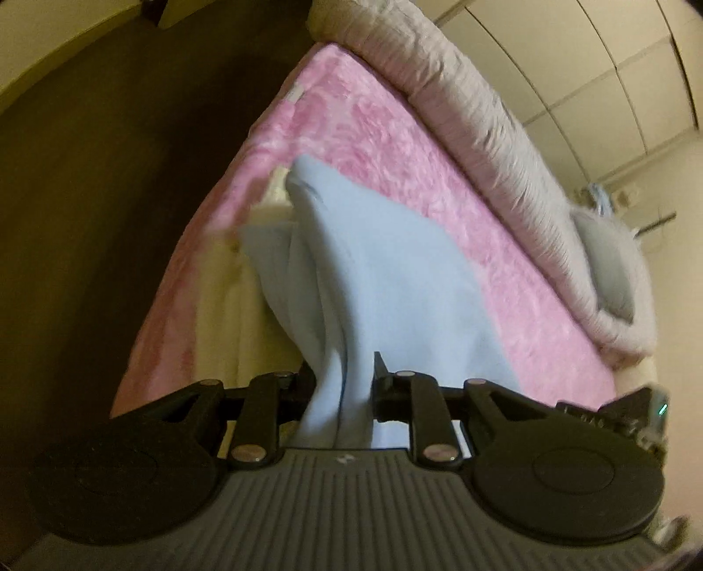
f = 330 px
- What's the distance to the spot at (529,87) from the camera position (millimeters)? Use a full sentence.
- The camera is separated from the spot at (529,87) by 1497 millimeters.
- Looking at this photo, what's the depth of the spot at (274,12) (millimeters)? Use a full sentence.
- The distance from the camera to the spot at (274,12) is 1388 millimeters.
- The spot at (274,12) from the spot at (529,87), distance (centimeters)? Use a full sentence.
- The direct distance between the spot at (274,12) and the spot at (529,87) works out to 160.9 centimeters.
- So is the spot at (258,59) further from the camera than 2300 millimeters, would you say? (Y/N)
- N
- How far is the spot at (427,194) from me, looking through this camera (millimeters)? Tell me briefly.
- The spot at (427,194) is at a depth of 492 millimeters.
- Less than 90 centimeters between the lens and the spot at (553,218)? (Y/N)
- Y
